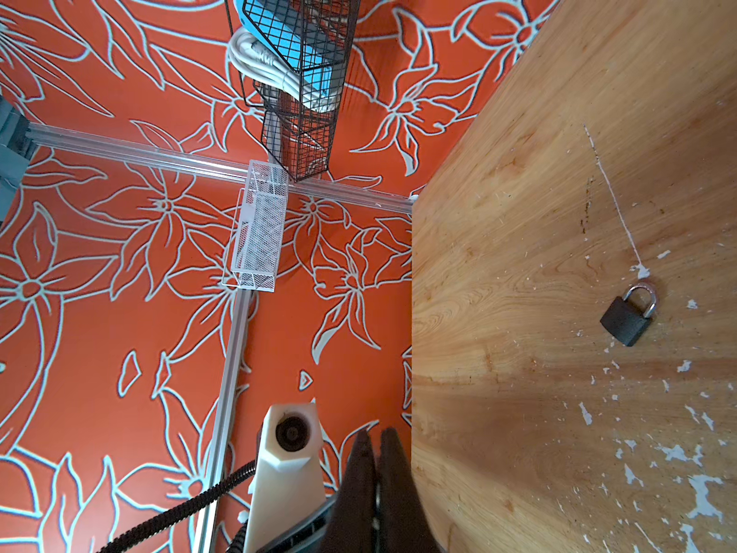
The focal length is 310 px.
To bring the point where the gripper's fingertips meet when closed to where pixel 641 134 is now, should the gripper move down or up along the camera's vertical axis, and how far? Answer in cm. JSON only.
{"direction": "up", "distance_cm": 17.2}

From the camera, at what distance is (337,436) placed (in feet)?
2.450

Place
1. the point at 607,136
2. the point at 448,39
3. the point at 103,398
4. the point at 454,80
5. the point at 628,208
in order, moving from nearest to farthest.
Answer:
the point at 628,208 → the point at 607,136 → the point at 448,39 → the point at 454,80 → the point at 103,398

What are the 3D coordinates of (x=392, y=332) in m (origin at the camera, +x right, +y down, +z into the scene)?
(0.067, 0.142, 0.841)

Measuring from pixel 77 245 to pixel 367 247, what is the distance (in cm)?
67.7

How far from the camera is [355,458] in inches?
3.20

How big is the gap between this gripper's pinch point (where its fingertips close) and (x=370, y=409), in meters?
0.732

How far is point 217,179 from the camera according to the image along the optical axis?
835 mm

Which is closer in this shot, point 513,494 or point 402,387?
point 513,494

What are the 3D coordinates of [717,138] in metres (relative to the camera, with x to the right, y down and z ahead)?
(0.263, -0.097, 0.222)

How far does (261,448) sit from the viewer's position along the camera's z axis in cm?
18.7

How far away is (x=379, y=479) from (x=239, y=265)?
0.641 metres

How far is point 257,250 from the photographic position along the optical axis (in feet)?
2.241

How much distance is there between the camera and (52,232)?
71.4cm

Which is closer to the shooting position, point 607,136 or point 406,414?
point 607,136

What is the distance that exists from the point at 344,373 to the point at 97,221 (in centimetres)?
67.2

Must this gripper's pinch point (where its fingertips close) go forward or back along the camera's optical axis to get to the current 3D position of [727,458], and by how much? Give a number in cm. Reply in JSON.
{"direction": "forward", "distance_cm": 10.8}

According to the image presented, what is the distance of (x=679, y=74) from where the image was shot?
0.250 meters

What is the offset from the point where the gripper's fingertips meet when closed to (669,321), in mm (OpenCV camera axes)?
(241, -14, 147)

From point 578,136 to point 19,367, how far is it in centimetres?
103.2

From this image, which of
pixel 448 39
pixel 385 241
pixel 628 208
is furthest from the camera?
pixel 385 241

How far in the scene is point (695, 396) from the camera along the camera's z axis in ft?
0.730

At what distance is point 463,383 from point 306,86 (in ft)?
1.608

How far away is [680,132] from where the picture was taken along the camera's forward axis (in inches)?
9.69

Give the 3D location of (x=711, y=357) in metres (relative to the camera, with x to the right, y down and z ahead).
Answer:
(0.247, 0.054, 0.215)

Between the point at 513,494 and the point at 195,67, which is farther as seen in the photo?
the point at 195,67

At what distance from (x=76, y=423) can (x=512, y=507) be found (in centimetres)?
79.9
